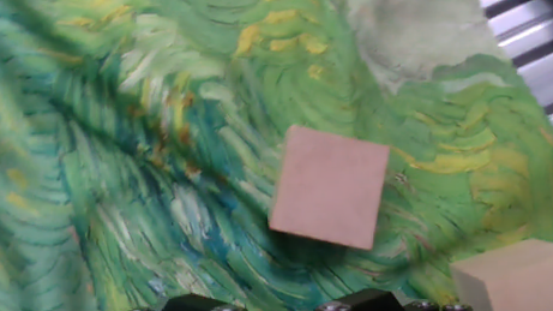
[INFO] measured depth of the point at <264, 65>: 14.1 in
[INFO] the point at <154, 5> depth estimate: 13.9 in
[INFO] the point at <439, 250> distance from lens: 13.7 in
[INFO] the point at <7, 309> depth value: 13.5 in
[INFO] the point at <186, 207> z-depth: 13.8 in
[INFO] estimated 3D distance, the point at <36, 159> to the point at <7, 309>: 3.7 in
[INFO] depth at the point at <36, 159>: 13.6 in
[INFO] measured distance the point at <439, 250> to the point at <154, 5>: 9.6 in
